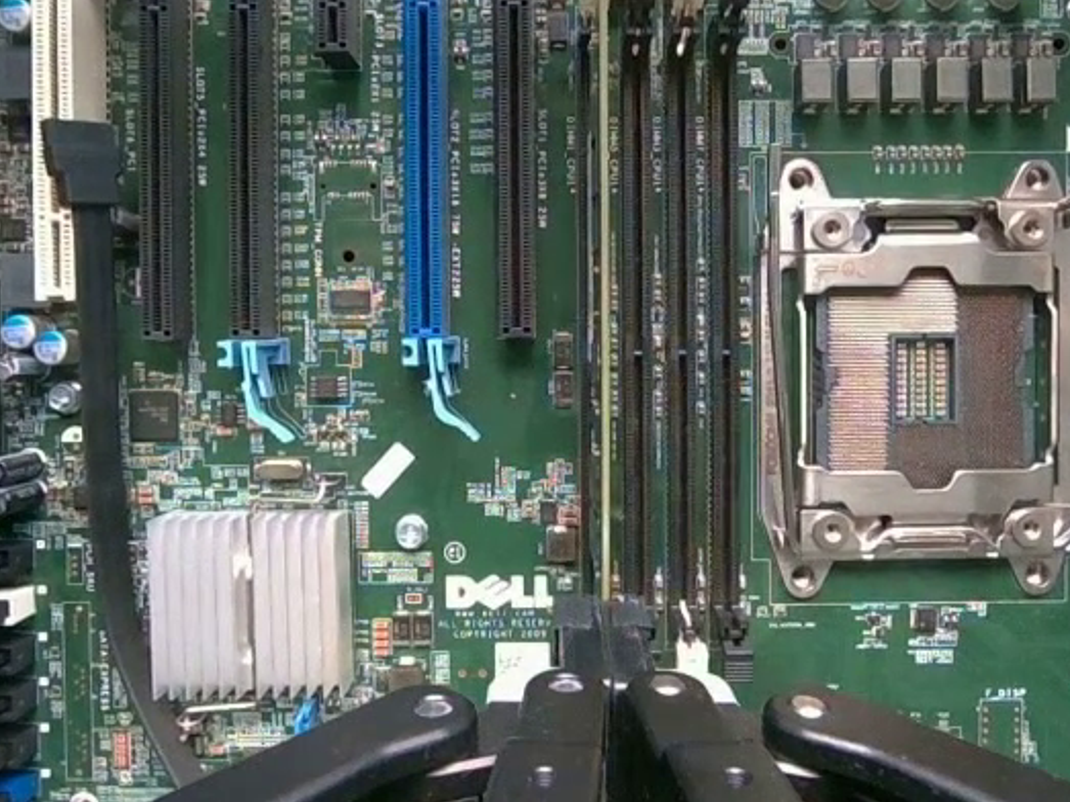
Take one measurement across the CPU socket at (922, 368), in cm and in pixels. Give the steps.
Real size ≈ 8.3 cm
Endpoints: (919, 200), (927, 556)
Size in pixels = sqrt((927 - 919)^2 + (556 - 200)^2) = 356 px
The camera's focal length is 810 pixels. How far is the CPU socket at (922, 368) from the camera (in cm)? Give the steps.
Depth = focal length * real size / size in pixels = 810 * 8.3 / 356 = 18.9 cm
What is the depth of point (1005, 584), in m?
0.191
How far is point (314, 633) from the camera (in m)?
0.182
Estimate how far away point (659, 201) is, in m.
0.189
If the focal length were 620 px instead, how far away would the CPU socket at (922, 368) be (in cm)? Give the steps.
Depth = focal length * real size / size in pixels = 620 * 8.3 / 356 = 14.5 cm
